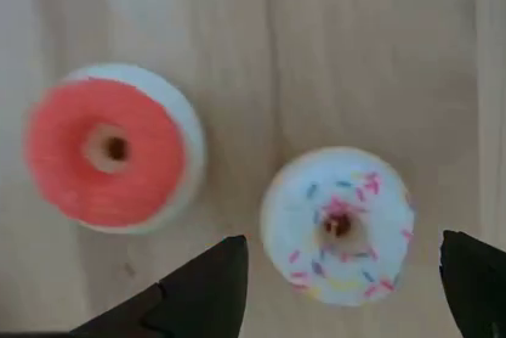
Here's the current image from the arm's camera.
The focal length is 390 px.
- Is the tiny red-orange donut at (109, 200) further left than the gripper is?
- Yep
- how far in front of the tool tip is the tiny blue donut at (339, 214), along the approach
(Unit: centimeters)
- About 0.9 cm.
